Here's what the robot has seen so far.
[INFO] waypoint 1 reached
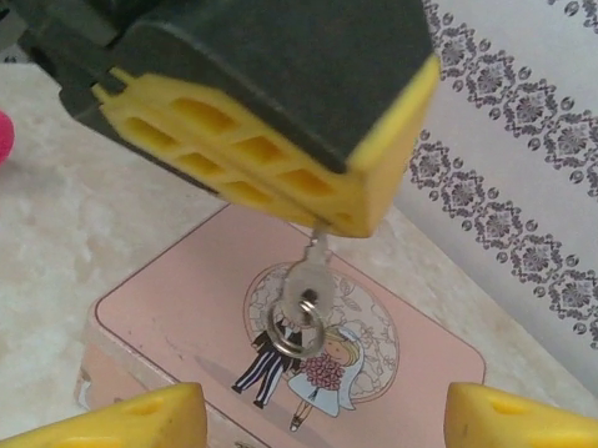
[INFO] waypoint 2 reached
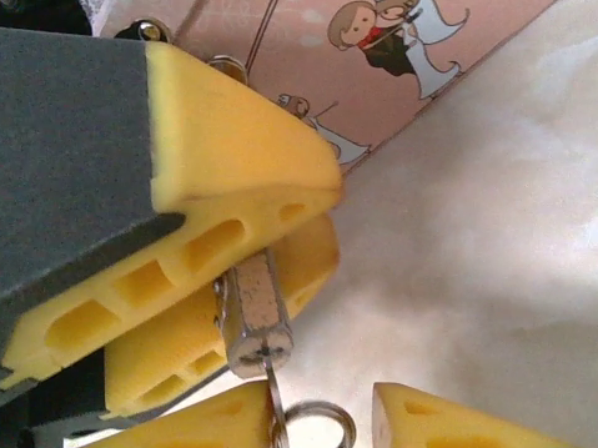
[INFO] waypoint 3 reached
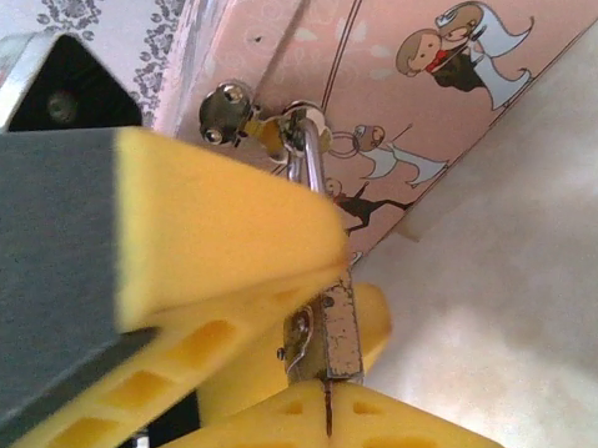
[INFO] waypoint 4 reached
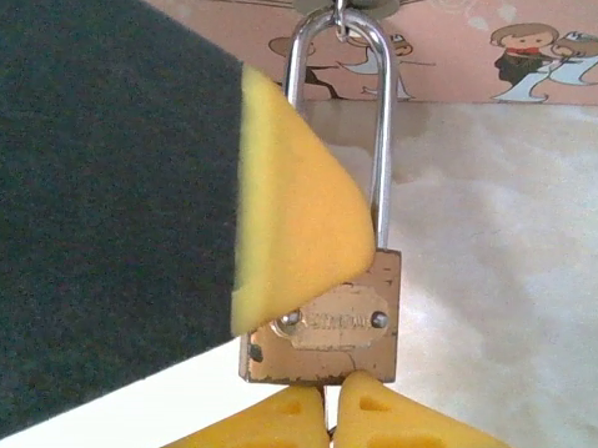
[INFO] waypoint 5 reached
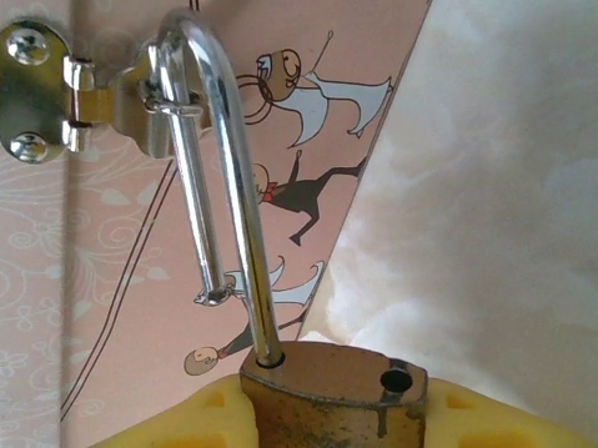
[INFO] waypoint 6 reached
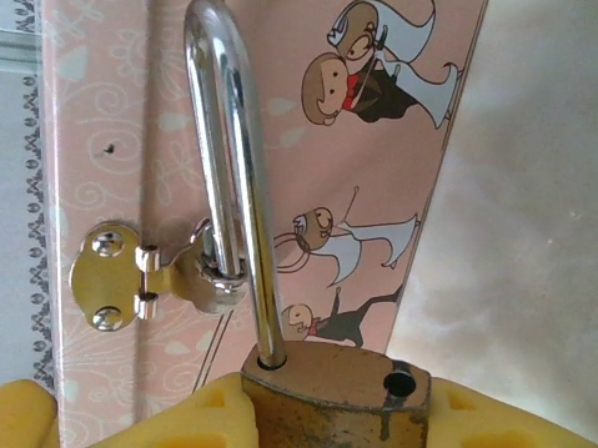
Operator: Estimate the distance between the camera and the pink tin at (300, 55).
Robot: 9.5 cm
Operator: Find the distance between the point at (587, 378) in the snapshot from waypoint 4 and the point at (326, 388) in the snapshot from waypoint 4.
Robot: 7.3 cm
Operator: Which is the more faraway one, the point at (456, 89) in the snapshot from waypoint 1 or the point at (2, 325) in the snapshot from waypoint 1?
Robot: the point at (456, 89) in the snapshot from waypoint 1
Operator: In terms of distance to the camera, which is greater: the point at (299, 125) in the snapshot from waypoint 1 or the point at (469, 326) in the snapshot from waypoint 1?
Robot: the point at (469, 326) in the snapshot from waypoint 1
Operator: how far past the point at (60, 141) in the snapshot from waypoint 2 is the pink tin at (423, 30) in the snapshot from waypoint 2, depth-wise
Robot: 4.6 cm
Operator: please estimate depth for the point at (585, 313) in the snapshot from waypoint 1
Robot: 55.1 cm
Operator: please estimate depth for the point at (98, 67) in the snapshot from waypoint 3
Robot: 15.6 cm
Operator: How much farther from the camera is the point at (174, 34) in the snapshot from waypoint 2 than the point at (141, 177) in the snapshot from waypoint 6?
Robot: 2.7 cm
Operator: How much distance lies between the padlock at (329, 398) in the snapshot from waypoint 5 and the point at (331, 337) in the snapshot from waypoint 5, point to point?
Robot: 7.2 cm
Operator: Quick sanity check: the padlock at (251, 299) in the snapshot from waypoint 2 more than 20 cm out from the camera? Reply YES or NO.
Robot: NO
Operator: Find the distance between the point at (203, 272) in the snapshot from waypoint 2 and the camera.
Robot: 8.5 cm
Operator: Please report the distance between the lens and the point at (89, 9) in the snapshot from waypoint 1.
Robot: 6.3 cm
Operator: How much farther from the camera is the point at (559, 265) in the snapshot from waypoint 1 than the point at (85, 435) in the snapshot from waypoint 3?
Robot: 48.6 cm
